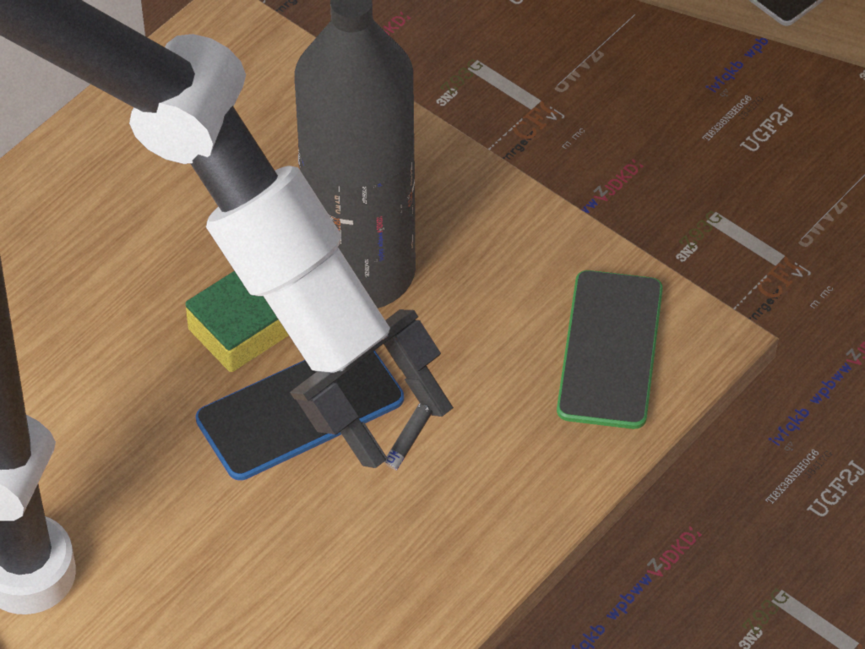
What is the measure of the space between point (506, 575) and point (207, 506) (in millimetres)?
233

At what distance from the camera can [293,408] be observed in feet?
7.243

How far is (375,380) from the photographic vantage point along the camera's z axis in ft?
7.293

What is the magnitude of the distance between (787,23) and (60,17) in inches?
80.85

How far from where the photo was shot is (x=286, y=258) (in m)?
1.746

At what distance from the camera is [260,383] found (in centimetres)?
222.2

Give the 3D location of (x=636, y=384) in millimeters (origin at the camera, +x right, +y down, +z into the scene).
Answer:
(158, 47, 2220)

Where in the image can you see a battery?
(408, 436)

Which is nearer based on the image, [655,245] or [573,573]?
[573,573]

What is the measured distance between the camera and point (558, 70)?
11.646 feet

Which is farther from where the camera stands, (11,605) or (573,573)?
(573,573)

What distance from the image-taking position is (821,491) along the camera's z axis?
3182mm

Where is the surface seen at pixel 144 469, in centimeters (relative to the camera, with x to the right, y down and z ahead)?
(-22.0, 11.0, 218.5)

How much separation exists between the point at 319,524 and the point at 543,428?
0.626ft

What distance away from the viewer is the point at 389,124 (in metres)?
2.103

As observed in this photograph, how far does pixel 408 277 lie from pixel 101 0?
49.3 centimetres

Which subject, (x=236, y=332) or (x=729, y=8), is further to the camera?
(x=729, y=8)

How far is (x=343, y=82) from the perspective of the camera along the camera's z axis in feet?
6.803
